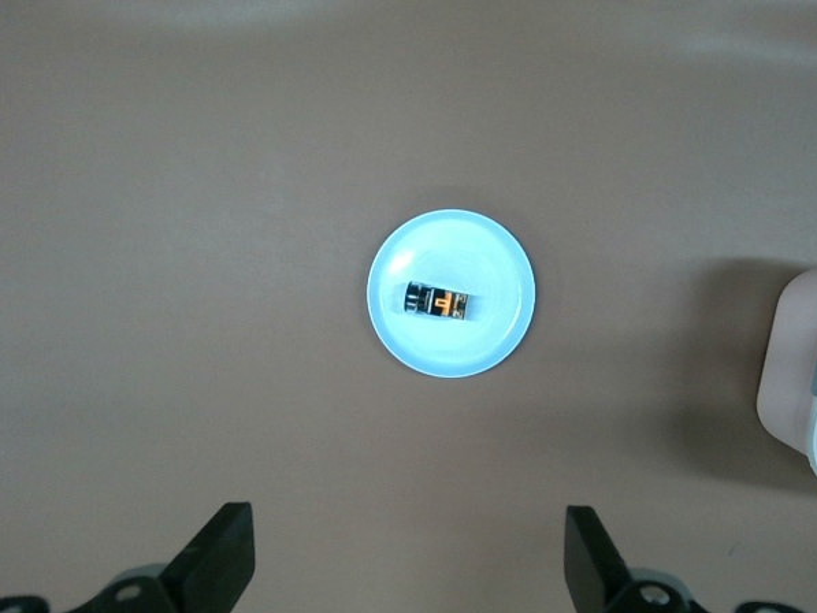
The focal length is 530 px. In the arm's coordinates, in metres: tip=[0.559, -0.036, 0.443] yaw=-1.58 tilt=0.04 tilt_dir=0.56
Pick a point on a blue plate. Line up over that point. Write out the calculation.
Blue plate: pixel (459, 356)
Where the gripper would land: (443, 369)
Offset right in the image: about 0.018 m
Offset up in the image: about 0.014 m
Image right, in the arm's axes = (cos(yaw), sin(yaw)) = (cos(-1.58), sin(-1.58)) = (-0.009, -1.000)
Image up, in the arm's axes = (-sin(yaw), cos(yaw)) = (1.000, -0.009)
Move = offset right * image right + offset up * image up = 0.018 * (-0.009, -1.000) + 0.014 * (1.000, -0.009) = (0.014, -0.018) m
New position = tip + move = (0.559, -0.036) + (0.014, -0.018) = (0.573, -0.054) m
Length of the move = sqrt(0.014^2 + (-0.018)^2) = 0.023 m
Lined up to begin with (within 0.02 m)? 0.023 >= 0.02, so no
